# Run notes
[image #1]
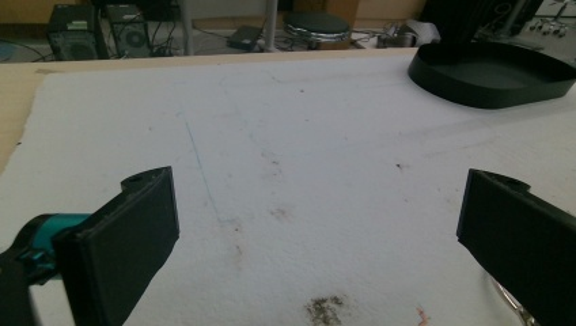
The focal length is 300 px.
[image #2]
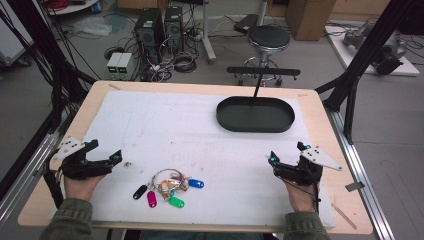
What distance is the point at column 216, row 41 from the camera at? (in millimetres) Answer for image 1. 2250 mm
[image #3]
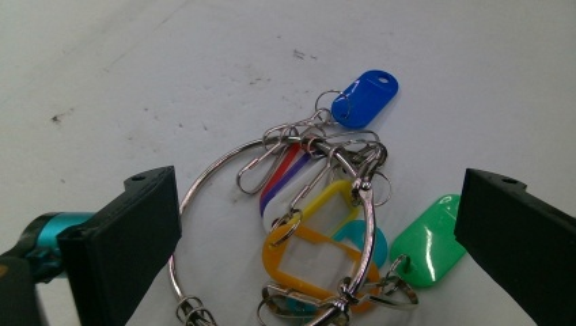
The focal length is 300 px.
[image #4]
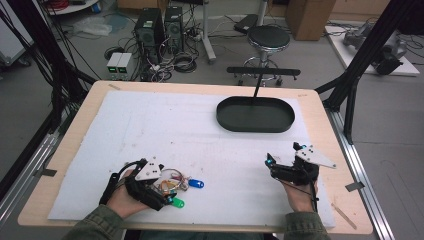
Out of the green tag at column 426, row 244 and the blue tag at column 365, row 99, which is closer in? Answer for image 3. the green tag
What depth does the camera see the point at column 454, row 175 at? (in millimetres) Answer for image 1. 271 mm
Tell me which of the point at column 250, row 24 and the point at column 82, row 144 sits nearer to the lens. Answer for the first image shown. the point at column 82, row 144
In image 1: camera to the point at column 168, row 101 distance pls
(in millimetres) 312 mm
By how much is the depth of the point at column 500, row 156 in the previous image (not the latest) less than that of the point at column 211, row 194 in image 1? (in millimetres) 77 mm
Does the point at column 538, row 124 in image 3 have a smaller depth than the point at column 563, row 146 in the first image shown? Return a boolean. true
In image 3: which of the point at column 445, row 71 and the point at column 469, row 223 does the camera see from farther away the point at column 445, row 71
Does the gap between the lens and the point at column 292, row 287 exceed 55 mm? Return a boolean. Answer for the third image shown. true
